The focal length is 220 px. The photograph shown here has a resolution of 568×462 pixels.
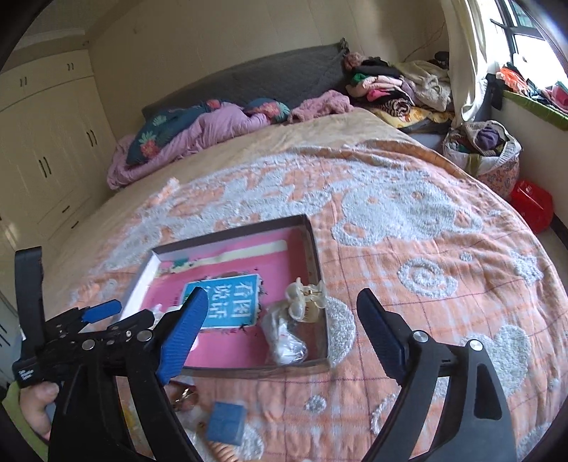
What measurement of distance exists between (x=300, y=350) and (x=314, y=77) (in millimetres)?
1996

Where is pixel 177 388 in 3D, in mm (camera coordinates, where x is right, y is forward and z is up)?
(-123, 182, -181)

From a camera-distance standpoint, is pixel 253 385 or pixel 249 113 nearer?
pixel 253 385

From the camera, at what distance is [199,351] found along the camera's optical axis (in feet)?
0.717

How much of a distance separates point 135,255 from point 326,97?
1.445m

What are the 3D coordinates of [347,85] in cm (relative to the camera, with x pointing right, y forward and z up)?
(55.2, 154.8, 126.4)

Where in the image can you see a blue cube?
(227, 424)

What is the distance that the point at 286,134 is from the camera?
1030 millimetres

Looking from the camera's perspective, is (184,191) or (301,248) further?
(184,191)

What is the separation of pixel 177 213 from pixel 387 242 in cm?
52.5

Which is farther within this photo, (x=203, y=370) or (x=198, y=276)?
(x=198, y=276)

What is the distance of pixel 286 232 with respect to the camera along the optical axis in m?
0.348

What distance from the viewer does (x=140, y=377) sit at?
4.9 cm

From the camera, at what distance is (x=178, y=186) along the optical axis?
0.789m

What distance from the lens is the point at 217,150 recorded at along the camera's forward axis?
1.186 meters

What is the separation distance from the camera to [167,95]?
1791 millimetres

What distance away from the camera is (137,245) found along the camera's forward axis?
480 millimetres

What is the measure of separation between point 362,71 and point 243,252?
5.407ft

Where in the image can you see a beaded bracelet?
(224, 453)

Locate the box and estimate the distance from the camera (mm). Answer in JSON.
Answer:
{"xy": [313, 246], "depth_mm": 287}
